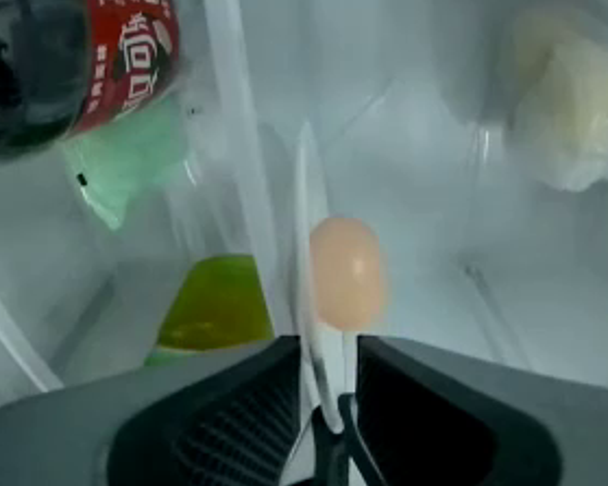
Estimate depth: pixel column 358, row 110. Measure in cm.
34
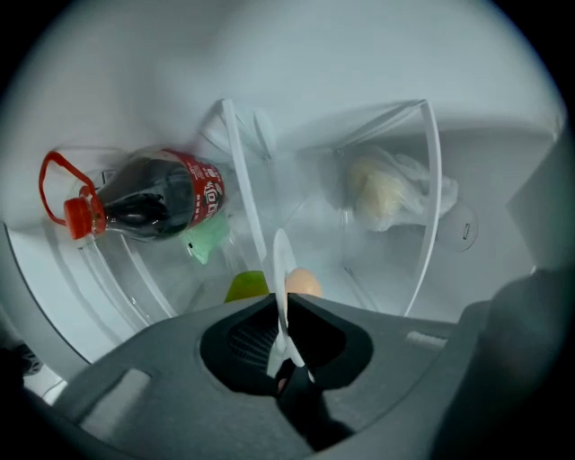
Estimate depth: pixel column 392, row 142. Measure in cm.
25
